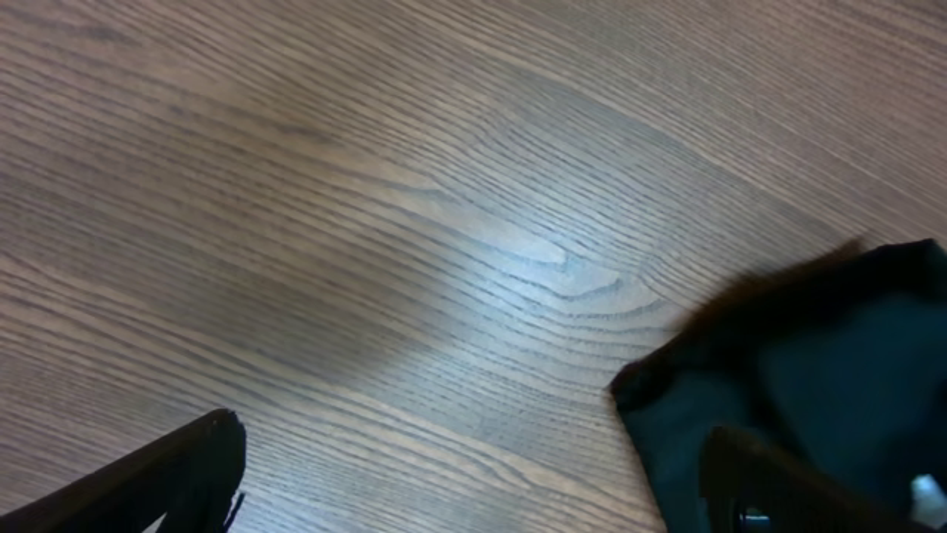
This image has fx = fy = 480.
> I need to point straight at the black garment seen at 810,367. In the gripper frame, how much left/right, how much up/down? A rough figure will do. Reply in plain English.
It's 0.21m to the right and 0.11m down.
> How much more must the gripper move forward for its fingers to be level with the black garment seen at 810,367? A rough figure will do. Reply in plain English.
About 0.17m.
